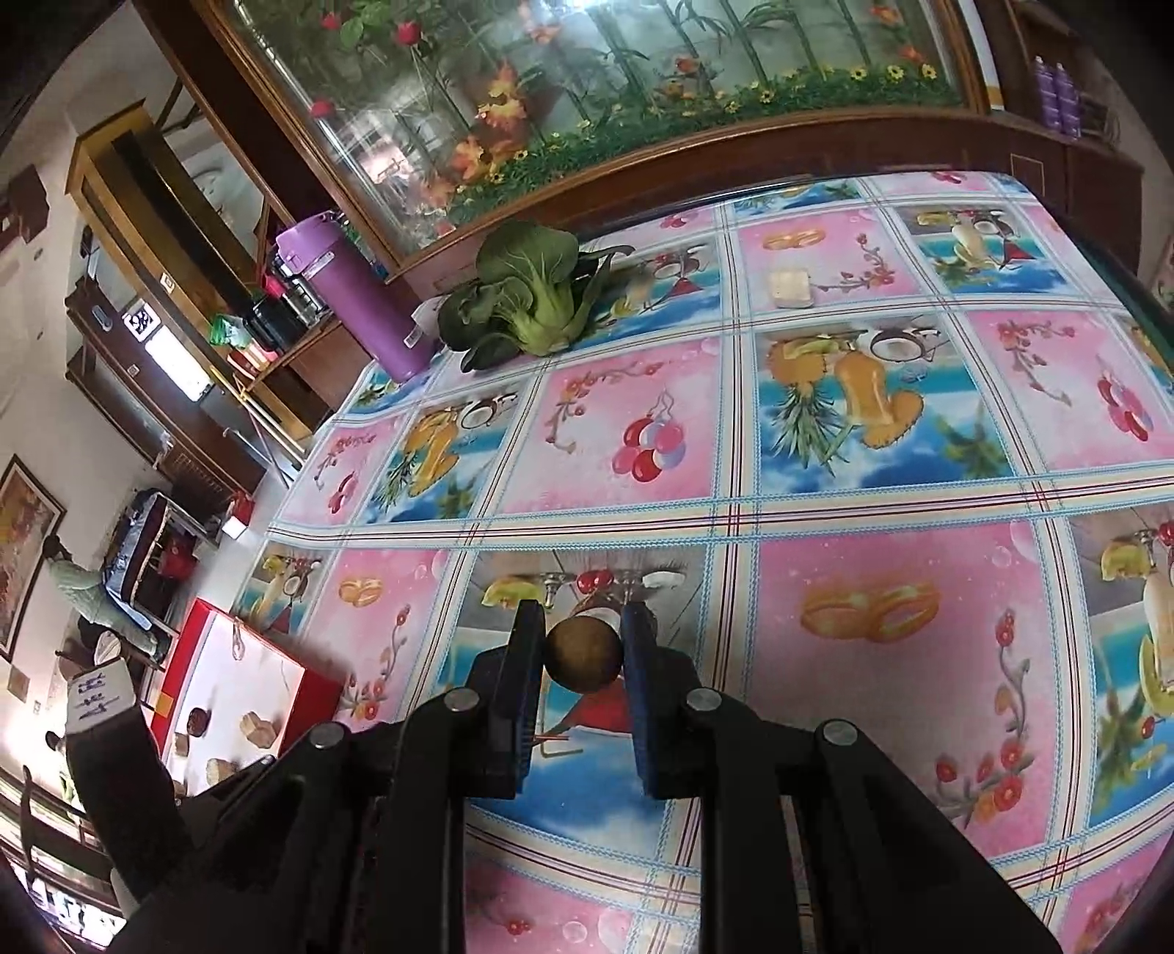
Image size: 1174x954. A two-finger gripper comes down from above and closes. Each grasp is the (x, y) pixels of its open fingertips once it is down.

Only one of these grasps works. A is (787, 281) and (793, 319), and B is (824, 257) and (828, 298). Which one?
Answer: A

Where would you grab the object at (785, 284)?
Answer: [[748, 294], [843, 294]]

